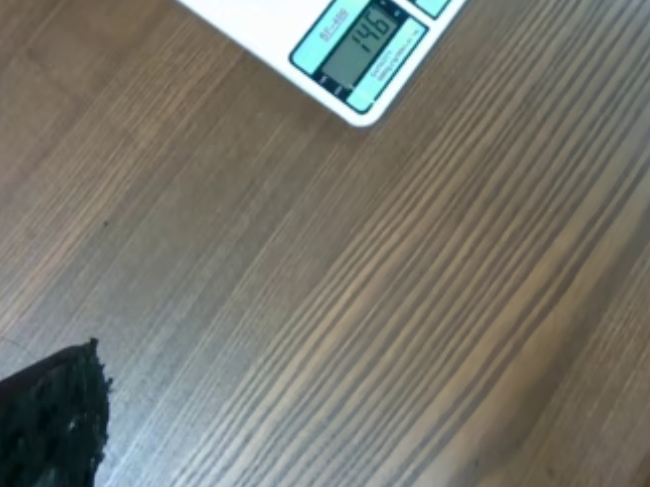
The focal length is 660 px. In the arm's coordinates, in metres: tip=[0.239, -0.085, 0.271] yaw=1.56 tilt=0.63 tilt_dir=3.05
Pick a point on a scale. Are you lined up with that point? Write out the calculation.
Scale: at (345, 15)
Where the gripper would land if lowered straight down: (391, 295)
Offset right in the picture ≈ -0.031 m
Offset up in the picture ≈ 0.161 m
Picture right, in the arm's axes = (cos(yaw), sin(yaw)) = (cos(1.56), sin(1.56)) = (0.011, 1.000)
Picture up, in the arm's axes = (-sin(yaw), cos(yaw)) = (-1.000, 0.011)
Move = offset right × picture right + offset up × picture up = -0.031 × (0.011, 1.000) + 0.161 × (-1.000, 0.011) = (-0.161, -0.029) m
Target = tip + move = (0.239, -0.085) + (-0.161, -0.029) = (0.078, -0.114) m
Distance to move = √((-0.161)² + (-0.029)²) = 0.164 m
Lined up (within 0.02 m)? 0.164 ≥ 0.02, so no
